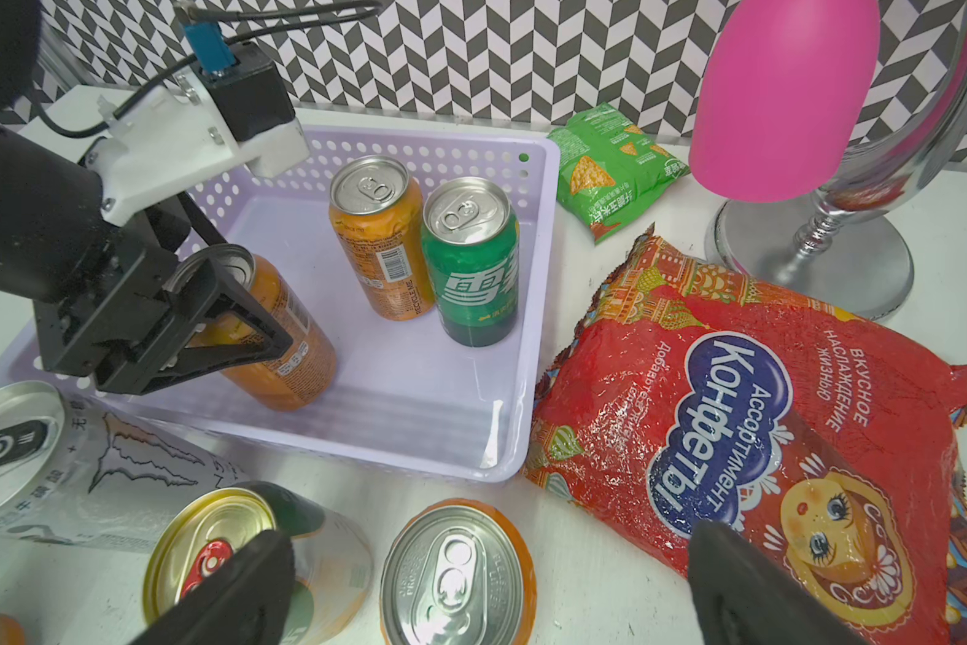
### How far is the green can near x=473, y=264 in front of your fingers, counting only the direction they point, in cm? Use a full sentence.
Along where the gripper points, the separation between its tips and the green can near x=473, y=264 is 18 cm.

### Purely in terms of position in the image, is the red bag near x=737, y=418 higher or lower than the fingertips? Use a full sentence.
The red bag near x=737, y=418 is higher in the image.

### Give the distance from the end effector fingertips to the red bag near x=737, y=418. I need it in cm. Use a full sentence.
Right now, the red bag near x=737, y=418 is 22 cm from the gripper tips.

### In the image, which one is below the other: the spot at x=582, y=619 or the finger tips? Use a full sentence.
In the image, the spot at x=582, y=619 is below the finger tips.

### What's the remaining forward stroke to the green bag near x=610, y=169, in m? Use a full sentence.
Moving straight along its axis, the tool tip reaches the level of the green bag near x=610, y=169 after 0.34 m.

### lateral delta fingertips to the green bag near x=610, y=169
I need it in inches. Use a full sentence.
With respect to the gripper tips, the lateral displacement of the green bag near x=610, y=169 is 5 in to the right.

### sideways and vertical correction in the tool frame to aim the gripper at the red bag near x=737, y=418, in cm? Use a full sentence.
In the tool frame, pointing the fingers straight at the red bag near x=737, y=418 calls for a shift of 16 cm to the right and 8 cm down.

